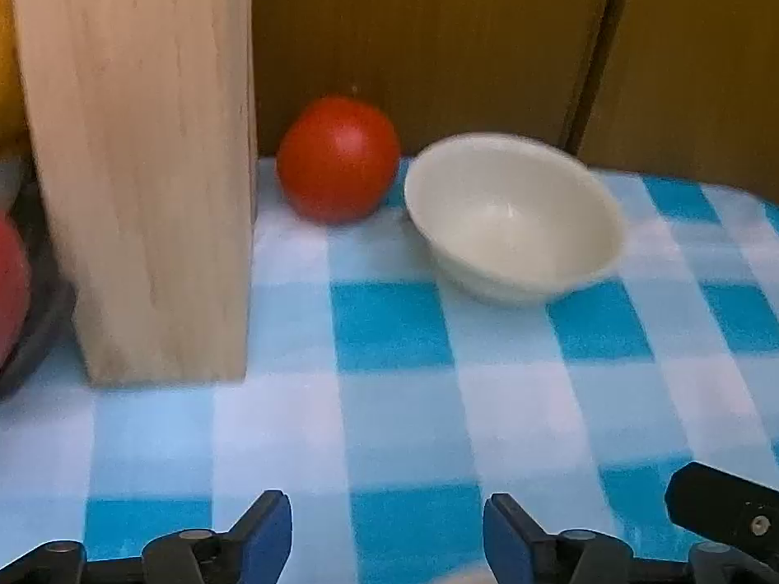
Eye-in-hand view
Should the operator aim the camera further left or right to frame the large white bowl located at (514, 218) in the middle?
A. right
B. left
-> A
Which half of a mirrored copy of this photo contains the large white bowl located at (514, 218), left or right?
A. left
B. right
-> A
